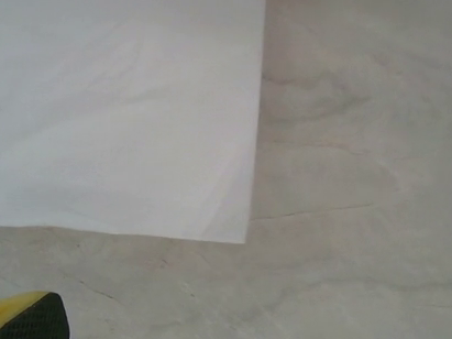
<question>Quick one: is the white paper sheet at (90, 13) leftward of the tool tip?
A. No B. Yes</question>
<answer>B.</answer>
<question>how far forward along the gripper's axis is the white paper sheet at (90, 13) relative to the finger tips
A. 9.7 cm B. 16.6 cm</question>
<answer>B.</answer>
